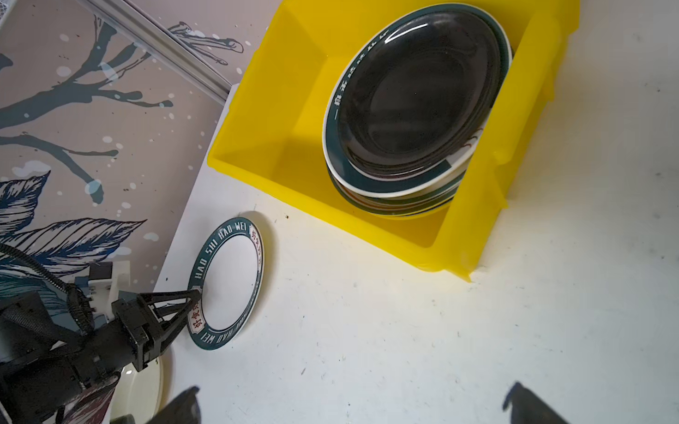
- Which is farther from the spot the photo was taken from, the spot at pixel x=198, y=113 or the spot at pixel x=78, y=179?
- the spot at pixel x=198, y=113
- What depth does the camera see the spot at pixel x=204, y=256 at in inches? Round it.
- about 21 in
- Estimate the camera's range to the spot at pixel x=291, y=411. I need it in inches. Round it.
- about 13 in
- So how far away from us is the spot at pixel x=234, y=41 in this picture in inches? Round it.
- about 24 in
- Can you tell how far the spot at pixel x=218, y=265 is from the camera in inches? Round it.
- about 20 in
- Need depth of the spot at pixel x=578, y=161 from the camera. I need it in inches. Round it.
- about 9 in
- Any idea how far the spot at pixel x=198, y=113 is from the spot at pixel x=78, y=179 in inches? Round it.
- about 10 in
